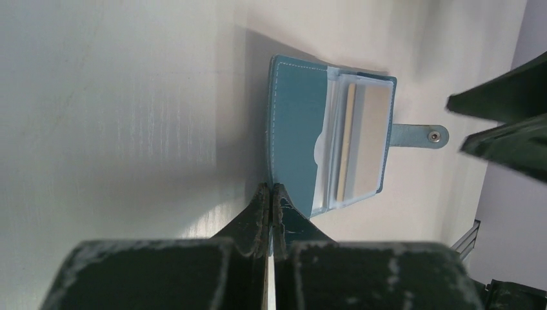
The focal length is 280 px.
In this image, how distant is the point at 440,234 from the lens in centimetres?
47.1

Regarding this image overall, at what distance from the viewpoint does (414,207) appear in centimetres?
35.6

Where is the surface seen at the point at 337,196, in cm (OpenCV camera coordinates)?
(4.6, 3.0, 20.5)

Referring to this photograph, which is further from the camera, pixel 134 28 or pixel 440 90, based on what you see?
pixel 440 90

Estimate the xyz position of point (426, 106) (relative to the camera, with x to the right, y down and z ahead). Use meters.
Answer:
(0.174, -0.057, 0.317)

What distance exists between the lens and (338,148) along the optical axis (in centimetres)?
19.4

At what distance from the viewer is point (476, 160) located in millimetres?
557

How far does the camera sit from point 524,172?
18.2cm

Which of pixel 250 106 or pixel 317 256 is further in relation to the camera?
pixel 250 106

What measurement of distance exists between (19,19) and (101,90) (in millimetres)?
28

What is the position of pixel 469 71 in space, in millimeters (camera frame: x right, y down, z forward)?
(292, -127, 411)

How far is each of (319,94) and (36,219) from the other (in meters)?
0.145

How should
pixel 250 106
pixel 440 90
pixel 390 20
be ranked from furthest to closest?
pixel 440 90 → pixel 390 20 → pixel 250 106

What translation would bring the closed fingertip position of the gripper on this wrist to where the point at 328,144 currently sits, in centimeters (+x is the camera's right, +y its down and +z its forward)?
(3.7, -2.6, 3.5)

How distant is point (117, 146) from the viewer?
0.349 ft

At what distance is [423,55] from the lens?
0.285m

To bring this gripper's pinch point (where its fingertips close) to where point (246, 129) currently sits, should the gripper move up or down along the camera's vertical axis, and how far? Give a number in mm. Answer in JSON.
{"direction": "up", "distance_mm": 32}

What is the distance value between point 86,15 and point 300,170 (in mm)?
124

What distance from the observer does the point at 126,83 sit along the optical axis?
10.5 cm

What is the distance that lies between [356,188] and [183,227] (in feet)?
0.455

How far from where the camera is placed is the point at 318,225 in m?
0.212

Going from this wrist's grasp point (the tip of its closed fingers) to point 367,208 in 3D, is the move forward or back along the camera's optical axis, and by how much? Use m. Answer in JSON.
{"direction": "forward", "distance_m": 0.114}

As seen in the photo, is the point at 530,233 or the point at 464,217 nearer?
the point at 464,217

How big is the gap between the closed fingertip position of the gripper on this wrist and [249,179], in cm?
1.5

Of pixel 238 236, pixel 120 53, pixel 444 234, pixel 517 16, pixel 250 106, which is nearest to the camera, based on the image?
pixel 238 236

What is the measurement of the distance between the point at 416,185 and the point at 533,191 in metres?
0.514

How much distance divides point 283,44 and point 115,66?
88 millimetres
